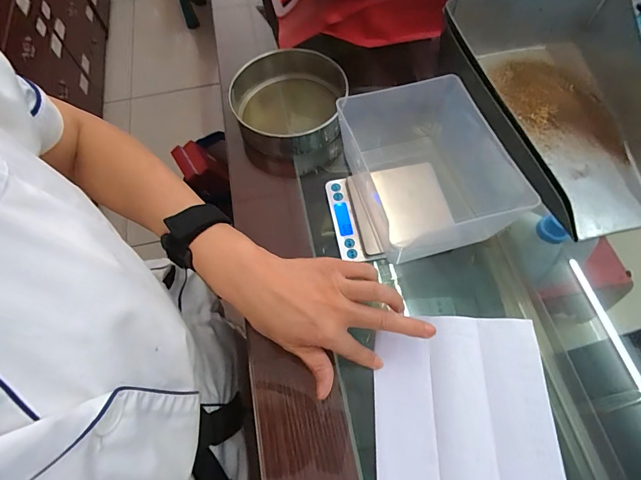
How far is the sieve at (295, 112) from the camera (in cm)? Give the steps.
Opposite edges: (291, 48), (291, 177)
Actual span ≈ 16.9 cm
Span in the image = 177 - 48 = 129 px
Focal length ≈ 370 px
Depth = focal length · actual span / span in the image = 370 · 16.9 / 129 = 48.5 cm
